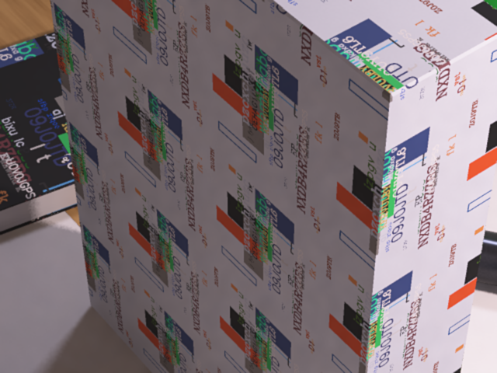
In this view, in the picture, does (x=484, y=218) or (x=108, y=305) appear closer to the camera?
(x=484, y=218)

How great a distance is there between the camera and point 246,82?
0.475m

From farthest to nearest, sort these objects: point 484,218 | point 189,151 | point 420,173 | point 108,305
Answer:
point 108,305
point 189,151
point 484,218
point 420,173

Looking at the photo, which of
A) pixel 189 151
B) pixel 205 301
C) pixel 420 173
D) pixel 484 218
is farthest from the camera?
pixel 205 301

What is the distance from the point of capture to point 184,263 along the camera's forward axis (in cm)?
59.4

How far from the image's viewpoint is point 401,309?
1.613ft

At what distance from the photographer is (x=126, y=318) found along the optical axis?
68.8 cm

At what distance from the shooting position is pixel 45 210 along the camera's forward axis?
764mm

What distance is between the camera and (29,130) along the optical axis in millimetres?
786

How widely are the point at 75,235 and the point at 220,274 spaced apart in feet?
0.676

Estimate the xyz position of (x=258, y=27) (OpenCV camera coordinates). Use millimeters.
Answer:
(3, -50, 452)

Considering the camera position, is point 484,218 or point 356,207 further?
point 484,218

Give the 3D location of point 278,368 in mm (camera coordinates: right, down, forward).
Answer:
(12, 72, 564)

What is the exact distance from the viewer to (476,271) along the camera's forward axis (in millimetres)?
512

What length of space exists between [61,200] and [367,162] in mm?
358

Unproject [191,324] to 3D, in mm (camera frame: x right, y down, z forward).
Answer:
(-25, 60, 620)

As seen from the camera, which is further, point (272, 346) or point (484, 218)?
point (272, 346)

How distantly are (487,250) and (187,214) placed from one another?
0.207m

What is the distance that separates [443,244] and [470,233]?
13mm

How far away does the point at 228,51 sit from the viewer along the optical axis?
47.6 centimetres

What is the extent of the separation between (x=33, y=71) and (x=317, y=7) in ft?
1.349

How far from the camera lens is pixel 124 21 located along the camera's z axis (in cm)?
53.2

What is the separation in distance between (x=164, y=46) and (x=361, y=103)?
115 millimetres
